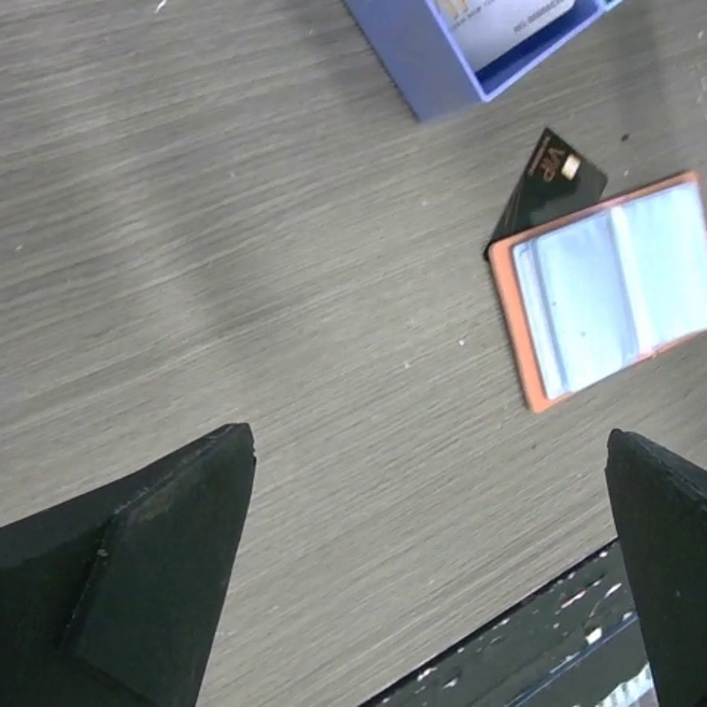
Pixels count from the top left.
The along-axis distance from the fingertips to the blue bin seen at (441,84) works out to 0.191 meters.
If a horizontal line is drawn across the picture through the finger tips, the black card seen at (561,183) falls above it.
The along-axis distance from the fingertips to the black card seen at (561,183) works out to 0.232 meters.
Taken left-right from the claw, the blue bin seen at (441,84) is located 0.005 meters to the right.
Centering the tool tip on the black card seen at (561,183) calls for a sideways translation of 0.075 meters to the right.
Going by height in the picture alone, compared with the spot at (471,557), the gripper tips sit higher.
